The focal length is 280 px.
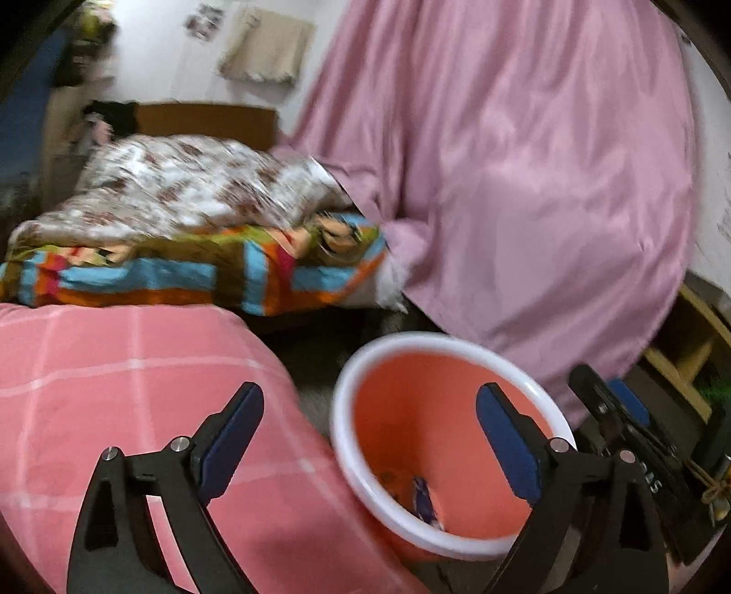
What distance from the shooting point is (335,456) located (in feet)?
0.691

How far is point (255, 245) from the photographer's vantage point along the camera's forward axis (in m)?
0.583

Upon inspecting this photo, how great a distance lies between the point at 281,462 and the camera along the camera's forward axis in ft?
0.528

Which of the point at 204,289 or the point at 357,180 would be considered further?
the point at 357,180

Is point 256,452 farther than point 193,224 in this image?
No

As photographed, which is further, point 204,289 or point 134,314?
point 204,289

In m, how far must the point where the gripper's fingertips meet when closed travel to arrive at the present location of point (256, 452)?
0.095

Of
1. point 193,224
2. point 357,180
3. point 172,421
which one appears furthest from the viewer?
point 357,180

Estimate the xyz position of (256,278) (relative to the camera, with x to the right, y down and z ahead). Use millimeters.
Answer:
(-242, -65, 582)

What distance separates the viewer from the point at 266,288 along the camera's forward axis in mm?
603

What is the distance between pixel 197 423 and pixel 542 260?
21.68 inches

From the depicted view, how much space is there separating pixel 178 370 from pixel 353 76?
62.43 inches

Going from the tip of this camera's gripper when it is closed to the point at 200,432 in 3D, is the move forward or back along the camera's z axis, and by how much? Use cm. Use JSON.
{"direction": "back", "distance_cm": 5.9}

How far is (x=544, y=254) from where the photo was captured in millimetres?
438

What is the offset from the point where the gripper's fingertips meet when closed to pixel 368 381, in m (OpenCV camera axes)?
(0.001, 0.043, 0.160)

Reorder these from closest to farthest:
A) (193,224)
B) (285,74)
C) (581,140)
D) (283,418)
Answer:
(283,418)
(581,140)
(193,224)
(285,74)

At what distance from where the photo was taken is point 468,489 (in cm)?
36.4

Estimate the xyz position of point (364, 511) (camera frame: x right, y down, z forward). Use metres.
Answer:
(-0.002, 0.148, 0.165)

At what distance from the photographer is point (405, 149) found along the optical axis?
104.5 centimetres

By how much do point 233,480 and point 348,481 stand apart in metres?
0.086

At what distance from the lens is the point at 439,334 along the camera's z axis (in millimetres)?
690

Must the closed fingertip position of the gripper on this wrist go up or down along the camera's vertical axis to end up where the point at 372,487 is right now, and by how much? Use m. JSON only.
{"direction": "down", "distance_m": 0.092}

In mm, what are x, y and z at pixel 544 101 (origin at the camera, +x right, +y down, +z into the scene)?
(448, -522, 454)

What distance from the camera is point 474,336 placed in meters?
0.584

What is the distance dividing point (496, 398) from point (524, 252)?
473 mm

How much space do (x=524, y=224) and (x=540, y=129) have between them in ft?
0.927

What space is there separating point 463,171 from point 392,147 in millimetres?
557
